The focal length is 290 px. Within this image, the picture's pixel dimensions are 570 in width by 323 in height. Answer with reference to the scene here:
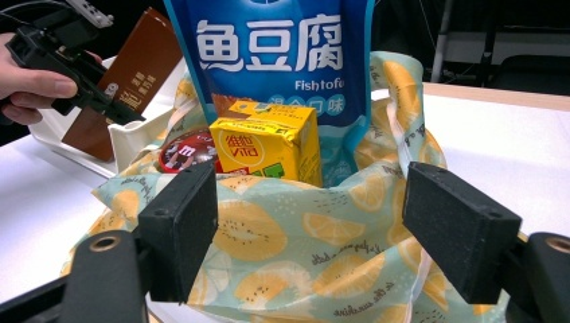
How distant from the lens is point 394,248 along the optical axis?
155 mm

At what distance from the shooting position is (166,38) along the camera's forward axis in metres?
0.316

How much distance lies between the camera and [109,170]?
358mm

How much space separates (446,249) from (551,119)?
38.0 centimetres

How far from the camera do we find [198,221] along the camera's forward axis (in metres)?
0.081

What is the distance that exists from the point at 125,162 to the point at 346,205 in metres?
0.232

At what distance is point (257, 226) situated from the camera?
156 millimetres

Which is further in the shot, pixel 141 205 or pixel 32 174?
pixel 32 174

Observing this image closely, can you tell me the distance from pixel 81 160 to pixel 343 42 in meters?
0.363

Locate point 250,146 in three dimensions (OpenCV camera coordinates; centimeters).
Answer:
(-2.2, -1.0, 19.1)

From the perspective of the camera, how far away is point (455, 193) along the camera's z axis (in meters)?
0.078

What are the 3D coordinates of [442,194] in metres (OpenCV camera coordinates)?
(0.044, 0.009, 0.081)

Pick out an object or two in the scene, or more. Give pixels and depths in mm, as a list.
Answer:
- yellow drink carton (269, 141): 180 mm
- blue snack pouch (282, 61): 210 mm

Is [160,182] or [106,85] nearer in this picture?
[160,182]

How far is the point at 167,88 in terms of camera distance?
1.654 feet

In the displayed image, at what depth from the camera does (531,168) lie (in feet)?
0.919

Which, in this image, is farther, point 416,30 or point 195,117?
point 416,30

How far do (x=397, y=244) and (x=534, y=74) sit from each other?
1.064 m
